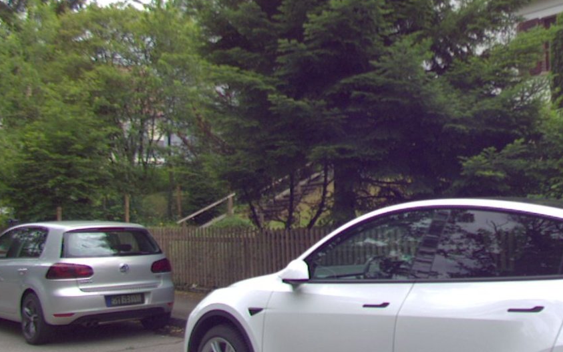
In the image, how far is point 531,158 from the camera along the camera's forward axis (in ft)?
28.3

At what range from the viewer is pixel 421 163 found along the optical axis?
9587 millimetres

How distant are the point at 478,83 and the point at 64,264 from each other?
5910 millimetres

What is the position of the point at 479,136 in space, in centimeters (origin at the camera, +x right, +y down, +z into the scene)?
(271, -54, 887)

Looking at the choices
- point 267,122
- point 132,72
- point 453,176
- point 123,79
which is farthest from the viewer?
point 132,72

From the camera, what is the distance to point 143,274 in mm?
8847

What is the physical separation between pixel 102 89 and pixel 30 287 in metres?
12.6

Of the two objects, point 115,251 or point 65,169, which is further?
point 65,169

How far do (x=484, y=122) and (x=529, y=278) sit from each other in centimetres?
580

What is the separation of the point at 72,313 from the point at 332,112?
4016mm

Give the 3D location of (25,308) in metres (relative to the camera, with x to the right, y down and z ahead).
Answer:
(-3.06, 1.59, 8.76)

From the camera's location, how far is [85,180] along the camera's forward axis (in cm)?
1864

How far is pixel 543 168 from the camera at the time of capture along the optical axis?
855 centimetres

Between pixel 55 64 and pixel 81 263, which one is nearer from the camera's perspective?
pixel 81 263

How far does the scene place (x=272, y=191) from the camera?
11295 mm

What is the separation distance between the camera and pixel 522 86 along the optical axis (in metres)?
8.36

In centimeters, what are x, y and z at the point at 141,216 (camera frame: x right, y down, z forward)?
(-375, 110, 1933)

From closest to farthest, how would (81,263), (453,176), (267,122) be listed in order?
(81,263), (267,122), (453,176)

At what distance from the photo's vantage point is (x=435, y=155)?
9.42 meters

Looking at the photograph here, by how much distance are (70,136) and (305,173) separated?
833 centimetres

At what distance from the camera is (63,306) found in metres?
8.31

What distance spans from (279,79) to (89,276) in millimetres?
3673
